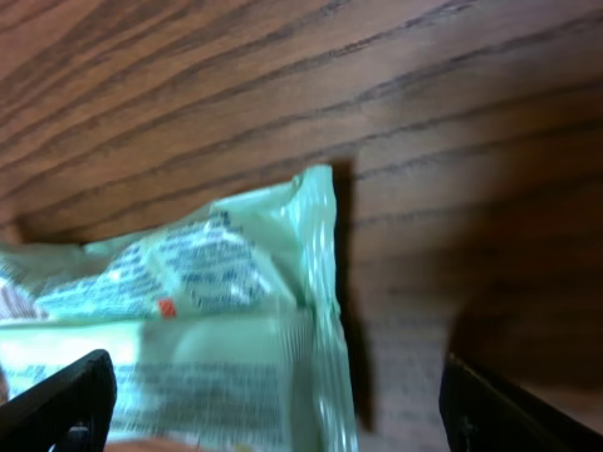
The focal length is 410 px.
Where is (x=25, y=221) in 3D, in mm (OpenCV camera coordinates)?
(-104, -2, 146)

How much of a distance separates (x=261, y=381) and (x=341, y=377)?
0.065 feet

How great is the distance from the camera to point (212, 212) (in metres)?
0.092

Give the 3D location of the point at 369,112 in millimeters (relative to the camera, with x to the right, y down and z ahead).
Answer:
(16, -26, 95)

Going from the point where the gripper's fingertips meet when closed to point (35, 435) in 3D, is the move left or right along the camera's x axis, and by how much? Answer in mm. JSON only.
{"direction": "left", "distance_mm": 37}

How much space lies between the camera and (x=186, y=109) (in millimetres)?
111

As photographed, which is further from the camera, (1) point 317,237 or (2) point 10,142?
(2) point 10,142

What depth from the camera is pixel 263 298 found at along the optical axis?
0.093m

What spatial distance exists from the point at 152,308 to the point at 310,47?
0.076m

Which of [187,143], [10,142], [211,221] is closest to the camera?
[211,221]

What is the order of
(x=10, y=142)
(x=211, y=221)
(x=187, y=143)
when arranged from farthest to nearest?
(x=10, y=142) > (x=187, y=143) > (x=211, y=221)

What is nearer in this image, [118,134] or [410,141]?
[410,141]

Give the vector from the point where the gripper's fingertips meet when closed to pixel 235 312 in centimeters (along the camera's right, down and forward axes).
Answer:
(-0.9, -1.4, 0.2)

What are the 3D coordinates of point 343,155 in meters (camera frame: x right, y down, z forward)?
(0.010, -0.017, 0.100)

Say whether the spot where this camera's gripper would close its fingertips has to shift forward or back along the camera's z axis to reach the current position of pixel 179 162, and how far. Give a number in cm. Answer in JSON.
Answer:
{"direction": "forward", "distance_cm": 2.1}

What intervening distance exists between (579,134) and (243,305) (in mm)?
79

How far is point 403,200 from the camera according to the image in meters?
0.097

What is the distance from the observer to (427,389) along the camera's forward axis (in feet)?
0.352

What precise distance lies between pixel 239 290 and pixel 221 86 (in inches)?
2.11

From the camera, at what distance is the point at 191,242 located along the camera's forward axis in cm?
9.3

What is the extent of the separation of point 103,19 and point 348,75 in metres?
0.075

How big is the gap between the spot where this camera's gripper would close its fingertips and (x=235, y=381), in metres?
0.009

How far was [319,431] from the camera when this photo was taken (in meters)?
0.100

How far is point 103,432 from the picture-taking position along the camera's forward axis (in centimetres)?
8.7

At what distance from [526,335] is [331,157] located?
0.200 feet

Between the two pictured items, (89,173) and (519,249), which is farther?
(89,173)

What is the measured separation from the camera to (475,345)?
0.100 meters
